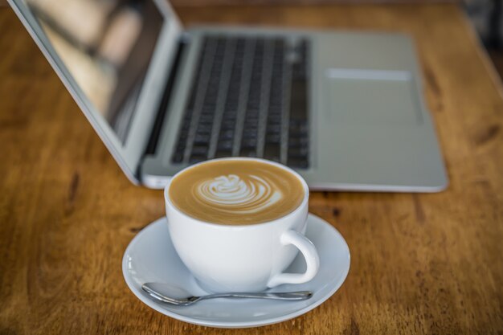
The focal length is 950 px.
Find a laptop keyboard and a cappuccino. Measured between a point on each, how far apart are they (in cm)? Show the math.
Laptop keyboard: pixel (247, 102), depth ≈ 93.7 cm
Cappuccino: pixel (236, 191), depth ≈ 65.6 cm
Gap across the image ≈ 8.1 cm
Depth gap = 93.7 − 65.6 = 28.1 cm
Straight-line distance = √(gap across the image² + depth gap²) = √(8.1² + 28.1²) = 29.2 cm
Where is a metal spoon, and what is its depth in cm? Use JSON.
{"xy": [188, 299], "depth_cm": 63.9}
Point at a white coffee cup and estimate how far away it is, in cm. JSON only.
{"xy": [243, 246], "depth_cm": 61.4}
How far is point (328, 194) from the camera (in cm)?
78.7
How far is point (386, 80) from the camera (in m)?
0.998
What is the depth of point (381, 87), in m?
0.981
